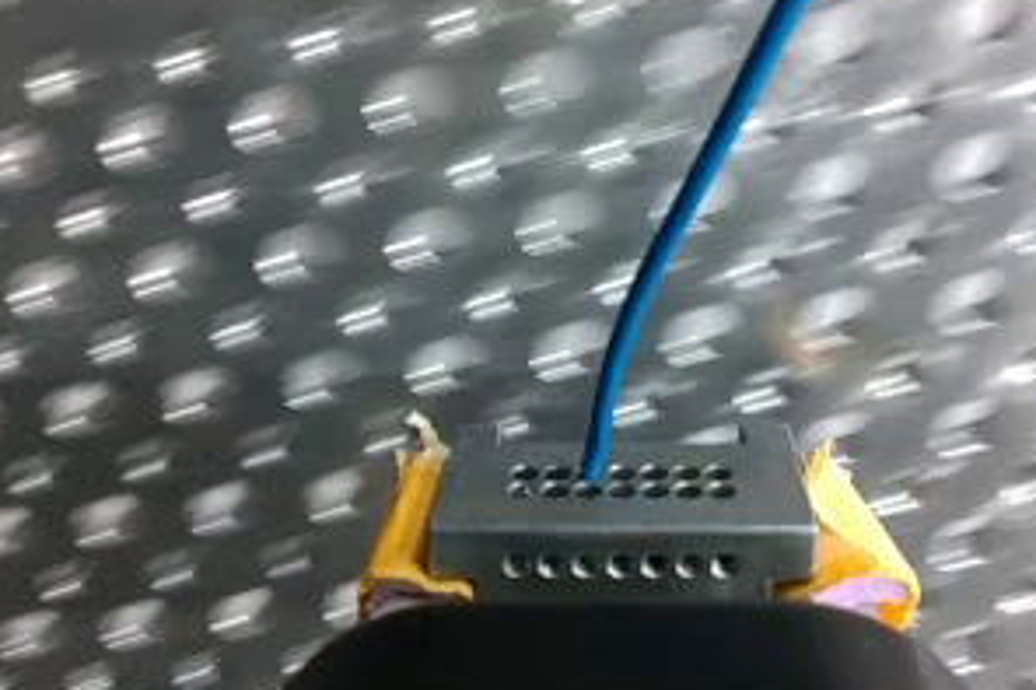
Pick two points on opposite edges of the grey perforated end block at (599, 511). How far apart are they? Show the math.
Physical size ≈ 3.9 cm
Edges: (435, 511), (810, 511)
Size in the image = 810 − 435 = 375 px
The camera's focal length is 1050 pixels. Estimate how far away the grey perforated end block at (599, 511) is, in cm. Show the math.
Distance from the camera = focal length × physical size / size in the image = 1050 × 3.9 / 375 = 10.9 cm
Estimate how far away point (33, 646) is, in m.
0.186
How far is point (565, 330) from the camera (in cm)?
16.2
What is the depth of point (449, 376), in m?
0.165
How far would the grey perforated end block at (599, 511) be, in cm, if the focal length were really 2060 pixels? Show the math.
Distance from the camera = focal length × physical size / size in the image = 2060 × 3.9 / 375 = 21.4 cm
